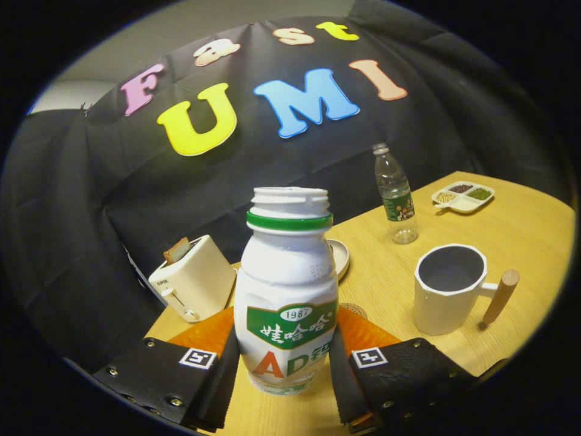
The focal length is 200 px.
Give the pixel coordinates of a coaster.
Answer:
(354, 309)

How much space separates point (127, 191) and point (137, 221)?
0.161 metres

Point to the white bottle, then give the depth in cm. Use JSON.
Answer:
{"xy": [287, 285], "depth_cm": 8.2}

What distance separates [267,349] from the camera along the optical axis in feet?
0.275

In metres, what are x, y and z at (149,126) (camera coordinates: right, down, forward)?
(-0.586, -0.449, 0.583)

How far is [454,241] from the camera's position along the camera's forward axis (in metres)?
0.286

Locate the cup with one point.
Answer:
(449,287)

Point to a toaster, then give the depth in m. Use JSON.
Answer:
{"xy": [192, 278], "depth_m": 0.345}

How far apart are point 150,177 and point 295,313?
2.690ft

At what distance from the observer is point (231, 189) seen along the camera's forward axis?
665 millimetres

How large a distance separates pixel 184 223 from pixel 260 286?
71.7cm

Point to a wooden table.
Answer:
(508,242)

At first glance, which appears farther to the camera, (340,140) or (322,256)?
(340,140)

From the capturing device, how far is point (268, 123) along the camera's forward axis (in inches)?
24.43

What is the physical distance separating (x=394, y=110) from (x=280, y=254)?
85.8 cm

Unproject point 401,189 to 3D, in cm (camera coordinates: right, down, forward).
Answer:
(21.2, -6.4, 33.5)

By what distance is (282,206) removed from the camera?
8.6 cm

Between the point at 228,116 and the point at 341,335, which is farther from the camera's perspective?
the point at 228,116

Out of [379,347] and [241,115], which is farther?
[241,115]

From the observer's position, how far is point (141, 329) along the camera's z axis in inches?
21.48

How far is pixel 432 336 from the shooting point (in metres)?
0.141

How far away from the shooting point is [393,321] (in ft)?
0.662
